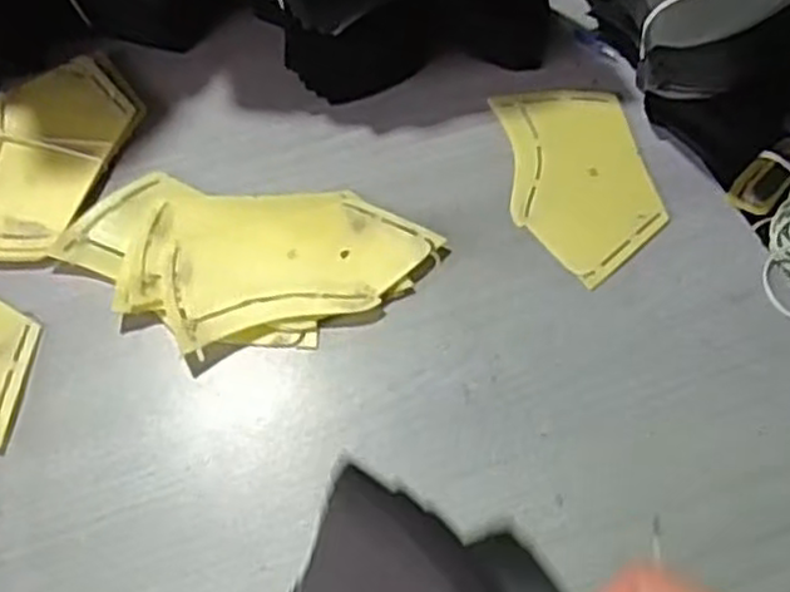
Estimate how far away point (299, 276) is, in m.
0.43
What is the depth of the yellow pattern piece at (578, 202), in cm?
48.4
